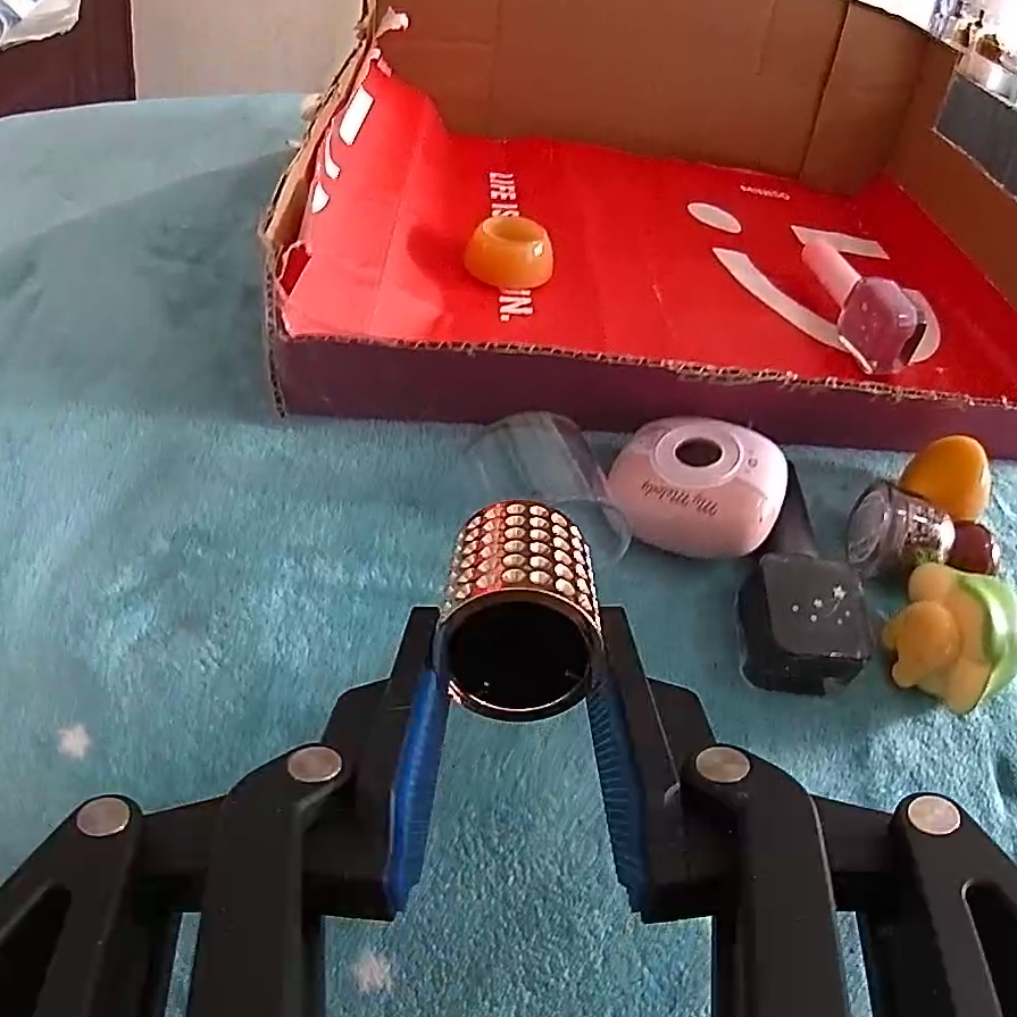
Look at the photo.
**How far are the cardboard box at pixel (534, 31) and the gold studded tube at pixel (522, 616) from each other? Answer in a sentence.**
Between the cardboard box at pixel (534, 31) and the gold studded tube at pixel (522, 616), the distance is 366 millimetres.

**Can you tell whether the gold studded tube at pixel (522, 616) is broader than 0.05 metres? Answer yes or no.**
no

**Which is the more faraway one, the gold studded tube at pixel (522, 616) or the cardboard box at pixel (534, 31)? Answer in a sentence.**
Comparing the cardboard box at pixel (534, 31) and the gold studded tube at pixel (522, 616), the more distant object is the cardboard box.

